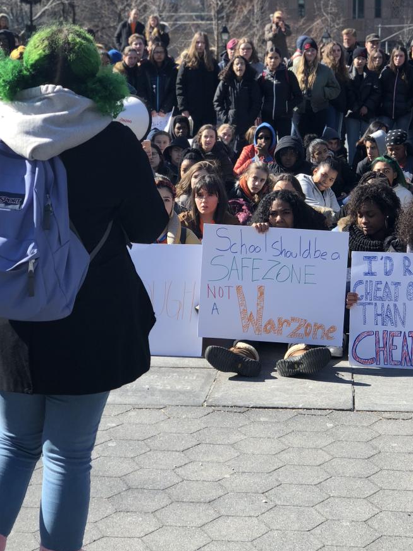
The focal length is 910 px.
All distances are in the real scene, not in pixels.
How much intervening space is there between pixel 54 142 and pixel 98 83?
26 cm

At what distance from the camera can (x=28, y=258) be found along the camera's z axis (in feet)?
8.77

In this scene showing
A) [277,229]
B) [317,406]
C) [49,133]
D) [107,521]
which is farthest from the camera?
[277,229]

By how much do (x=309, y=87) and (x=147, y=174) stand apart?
8.93 metres

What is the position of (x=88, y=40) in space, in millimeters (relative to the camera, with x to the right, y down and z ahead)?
(-373, -746, 2867)

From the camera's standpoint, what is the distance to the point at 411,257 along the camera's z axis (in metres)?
5.74

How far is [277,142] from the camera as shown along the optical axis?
31.6 ft

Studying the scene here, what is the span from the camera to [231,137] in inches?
395

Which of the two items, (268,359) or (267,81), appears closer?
(268,359)

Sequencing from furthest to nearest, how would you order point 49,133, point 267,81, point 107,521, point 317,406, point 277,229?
point 267,81, point 277,229, point 317,406, point 107,521, point 49,133

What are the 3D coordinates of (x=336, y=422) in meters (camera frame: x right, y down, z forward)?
(0.67, 0.76, 4.75)

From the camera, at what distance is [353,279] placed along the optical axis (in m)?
5.86

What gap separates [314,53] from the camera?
37.6ft

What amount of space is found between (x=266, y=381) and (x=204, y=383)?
373 mm

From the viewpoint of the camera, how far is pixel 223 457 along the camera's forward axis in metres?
4.32

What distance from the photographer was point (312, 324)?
588cm

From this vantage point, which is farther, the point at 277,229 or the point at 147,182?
the point at 277,229

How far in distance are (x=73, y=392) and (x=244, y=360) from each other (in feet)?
9.02

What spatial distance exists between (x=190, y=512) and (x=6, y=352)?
131 cm

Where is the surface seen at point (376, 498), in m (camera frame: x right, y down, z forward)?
(0.72, 0.94, 3.88)

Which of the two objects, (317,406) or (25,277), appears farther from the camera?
(317,406)

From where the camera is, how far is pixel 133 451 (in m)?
4.41

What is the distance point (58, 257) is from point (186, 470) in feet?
5.83
